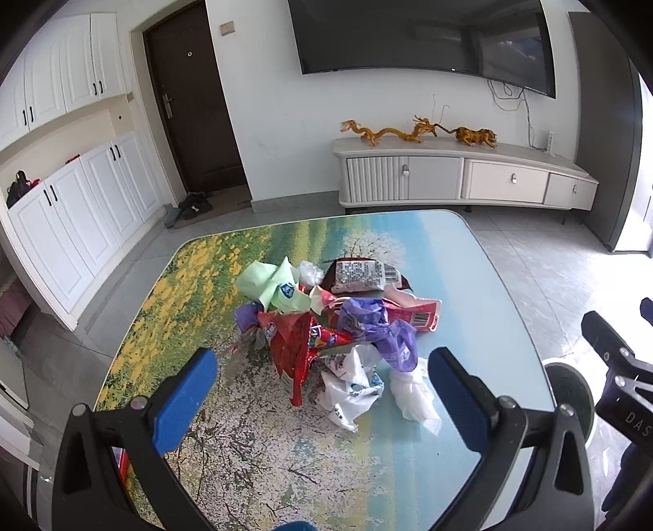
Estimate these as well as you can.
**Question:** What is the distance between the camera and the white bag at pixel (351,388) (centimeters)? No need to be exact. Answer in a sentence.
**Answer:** I'd estimate 19cm.

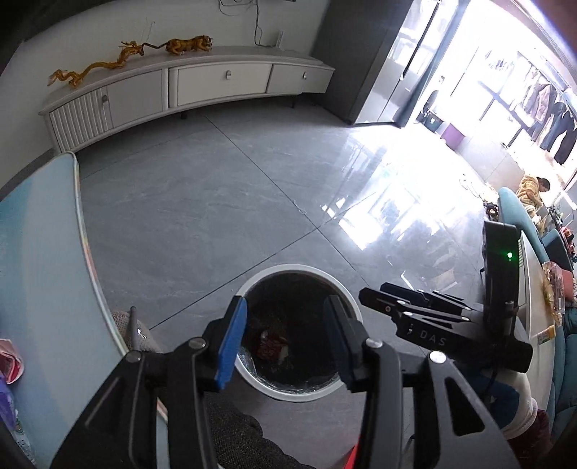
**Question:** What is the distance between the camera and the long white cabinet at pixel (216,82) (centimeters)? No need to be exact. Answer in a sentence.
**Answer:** I'd estimate 90cm.

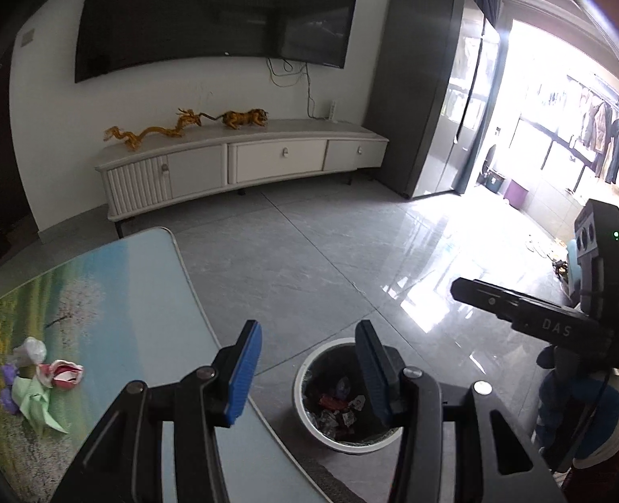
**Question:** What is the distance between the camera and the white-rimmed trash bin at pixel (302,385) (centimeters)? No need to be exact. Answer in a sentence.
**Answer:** I'd estimate 42cm.

